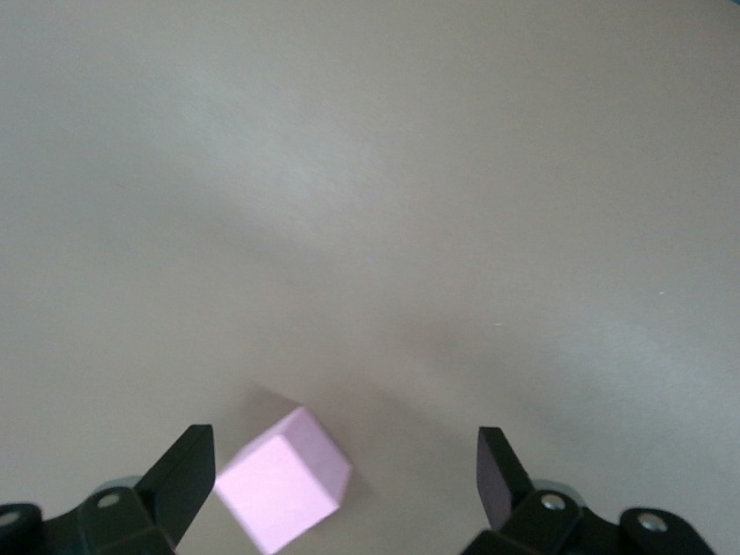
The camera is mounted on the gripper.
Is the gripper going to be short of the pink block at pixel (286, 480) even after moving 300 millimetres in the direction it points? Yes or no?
No
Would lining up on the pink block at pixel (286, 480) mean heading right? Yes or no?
No
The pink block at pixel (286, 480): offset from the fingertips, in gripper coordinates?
47 millimetres left, 78 millimetres down, 121 millimetres forward
